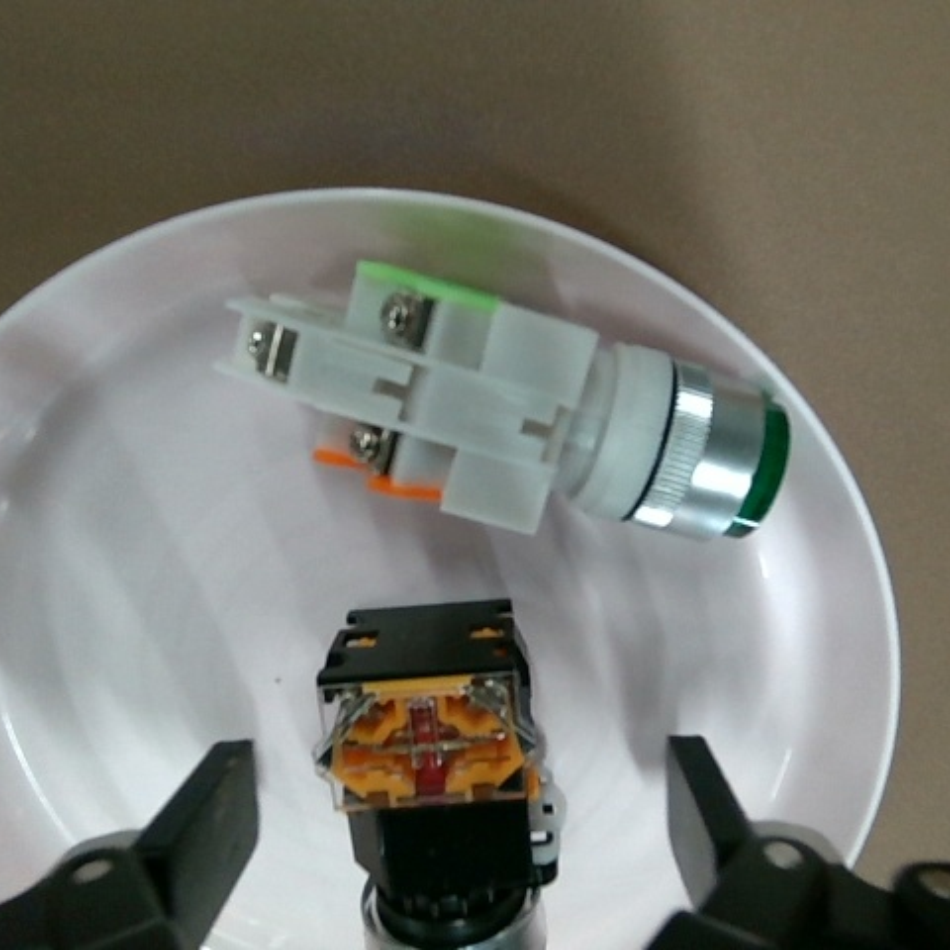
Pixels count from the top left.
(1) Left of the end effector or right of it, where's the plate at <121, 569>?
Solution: Left, judging by the image.
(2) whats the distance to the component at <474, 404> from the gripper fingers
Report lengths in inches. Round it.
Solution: The fingertips are 4 inches from the component at <474, 404>.
